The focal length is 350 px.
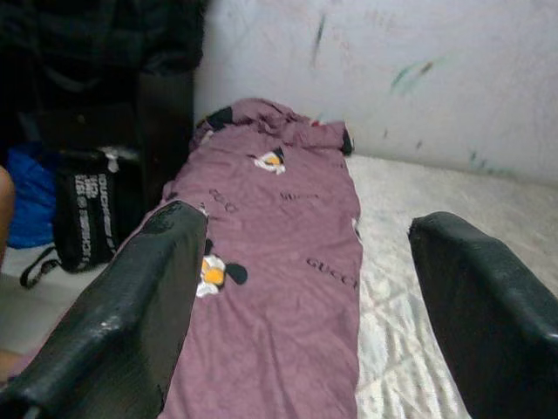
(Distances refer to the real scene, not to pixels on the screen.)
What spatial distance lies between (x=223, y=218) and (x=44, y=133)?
599mm

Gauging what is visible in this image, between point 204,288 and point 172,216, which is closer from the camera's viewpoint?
point 172,216

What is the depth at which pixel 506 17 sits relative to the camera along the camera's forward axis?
98.8 centimetres

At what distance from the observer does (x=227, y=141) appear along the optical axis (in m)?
1.027

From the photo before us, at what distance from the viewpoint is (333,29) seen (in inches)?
41.79

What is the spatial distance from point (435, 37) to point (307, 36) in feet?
1.228

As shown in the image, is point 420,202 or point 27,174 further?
point 27,174

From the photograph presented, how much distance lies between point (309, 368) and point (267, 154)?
62.4 centimetres

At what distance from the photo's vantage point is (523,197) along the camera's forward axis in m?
1.055

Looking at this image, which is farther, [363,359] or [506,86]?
[506,86]

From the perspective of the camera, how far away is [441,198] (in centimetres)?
97.8

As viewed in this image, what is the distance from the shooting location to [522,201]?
103.4 cm

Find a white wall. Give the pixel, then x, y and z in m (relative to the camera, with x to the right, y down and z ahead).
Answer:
[366,61], at (0.271, -0.444, 1.090)

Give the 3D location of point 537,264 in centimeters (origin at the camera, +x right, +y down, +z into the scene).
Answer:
(54.9, 12.4, 75.3)

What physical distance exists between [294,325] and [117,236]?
2.534 ft

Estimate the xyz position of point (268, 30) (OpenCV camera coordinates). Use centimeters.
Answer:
(-2.9, -53.7, 108.8)

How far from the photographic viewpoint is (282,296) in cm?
55.3

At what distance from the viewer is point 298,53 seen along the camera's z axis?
3.632ft
